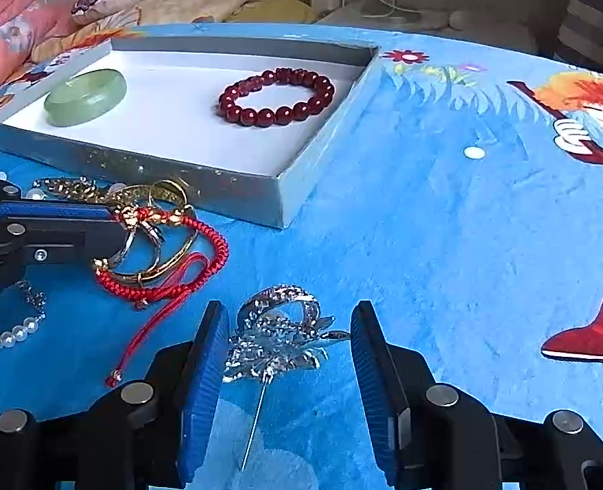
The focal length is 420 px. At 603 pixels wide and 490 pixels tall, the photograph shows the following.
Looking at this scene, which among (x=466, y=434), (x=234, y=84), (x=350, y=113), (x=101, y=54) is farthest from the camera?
(x=101, y=54)

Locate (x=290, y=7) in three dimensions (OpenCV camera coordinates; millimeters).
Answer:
(-26, -616, 981)

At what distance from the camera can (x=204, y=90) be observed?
1.051ft

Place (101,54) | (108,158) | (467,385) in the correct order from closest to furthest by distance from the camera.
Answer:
1. (467,385)
2. (108,158)
3. (101,54)

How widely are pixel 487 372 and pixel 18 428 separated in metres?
0.151

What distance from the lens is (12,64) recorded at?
948mm

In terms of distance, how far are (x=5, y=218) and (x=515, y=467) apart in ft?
0.557

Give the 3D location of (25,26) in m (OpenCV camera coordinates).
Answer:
(-0.838, -0.646, 0.953)

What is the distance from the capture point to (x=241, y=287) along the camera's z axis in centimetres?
18.6

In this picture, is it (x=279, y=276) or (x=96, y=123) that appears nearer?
(x=279, y=276)

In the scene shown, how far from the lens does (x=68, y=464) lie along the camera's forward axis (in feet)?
0.215

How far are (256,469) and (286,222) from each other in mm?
115

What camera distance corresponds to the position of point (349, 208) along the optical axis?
0.216 meters

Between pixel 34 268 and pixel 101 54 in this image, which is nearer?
pixel 34 268

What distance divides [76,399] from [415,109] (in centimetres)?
27.1

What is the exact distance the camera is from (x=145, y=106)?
12.31 inches

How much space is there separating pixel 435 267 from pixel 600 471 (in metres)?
0.134

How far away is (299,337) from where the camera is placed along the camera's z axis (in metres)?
0.155

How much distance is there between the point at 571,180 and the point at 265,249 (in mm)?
185

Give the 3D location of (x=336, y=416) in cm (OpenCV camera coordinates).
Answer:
(1.3, 6.1, 14.2)

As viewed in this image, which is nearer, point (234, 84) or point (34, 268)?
point (34, 268)

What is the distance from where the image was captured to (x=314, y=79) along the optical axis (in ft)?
0.986

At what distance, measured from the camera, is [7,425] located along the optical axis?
0.063 meters
